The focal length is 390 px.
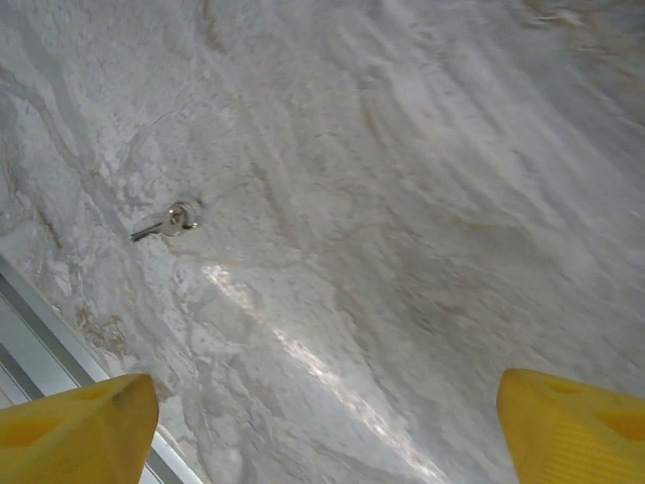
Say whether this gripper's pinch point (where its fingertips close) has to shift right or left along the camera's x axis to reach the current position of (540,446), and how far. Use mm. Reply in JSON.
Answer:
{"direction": "right", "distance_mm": 42}

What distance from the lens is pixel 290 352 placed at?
0.179m

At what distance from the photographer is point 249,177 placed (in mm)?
188

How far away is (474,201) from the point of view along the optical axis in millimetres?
162

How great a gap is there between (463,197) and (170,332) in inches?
5.99

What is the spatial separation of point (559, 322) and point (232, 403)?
0.147m

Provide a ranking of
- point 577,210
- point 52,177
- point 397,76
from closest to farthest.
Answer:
1. point 577,210
2. point 397,76
3. point 52,177

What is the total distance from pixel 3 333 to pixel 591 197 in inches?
11.99

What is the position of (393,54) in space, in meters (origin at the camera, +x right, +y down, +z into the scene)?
(0.031, -0.083, 0.172)

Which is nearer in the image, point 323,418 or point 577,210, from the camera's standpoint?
point 577,210

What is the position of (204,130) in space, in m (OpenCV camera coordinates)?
(-0.060, -0.056, 0.195)

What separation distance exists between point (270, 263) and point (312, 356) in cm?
4.6

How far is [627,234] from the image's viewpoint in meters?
0.147

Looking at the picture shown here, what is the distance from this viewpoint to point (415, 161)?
168 millimetres

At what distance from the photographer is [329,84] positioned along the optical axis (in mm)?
180

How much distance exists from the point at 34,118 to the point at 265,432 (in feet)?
0.709

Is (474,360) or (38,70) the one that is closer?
(474,360)

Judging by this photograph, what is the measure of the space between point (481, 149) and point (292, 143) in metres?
0.083

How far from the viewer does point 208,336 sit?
19.0 centimetres

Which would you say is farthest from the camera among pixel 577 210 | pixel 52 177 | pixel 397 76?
pixel 52 177

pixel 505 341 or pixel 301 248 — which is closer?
pixel 505 341

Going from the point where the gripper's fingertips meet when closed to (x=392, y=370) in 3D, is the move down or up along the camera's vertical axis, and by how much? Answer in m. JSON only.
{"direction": "down", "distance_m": 0.019}

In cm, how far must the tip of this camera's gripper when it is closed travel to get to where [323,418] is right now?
9.2

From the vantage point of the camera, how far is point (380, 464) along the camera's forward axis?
0.548ft

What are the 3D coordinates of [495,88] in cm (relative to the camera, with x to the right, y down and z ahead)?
(7.1, -6.4, 16.1)

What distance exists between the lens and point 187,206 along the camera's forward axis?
19.6 cm

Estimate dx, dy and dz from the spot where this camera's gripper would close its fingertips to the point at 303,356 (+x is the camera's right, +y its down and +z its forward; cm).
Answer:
(-1.0, 1.6, 8.4)
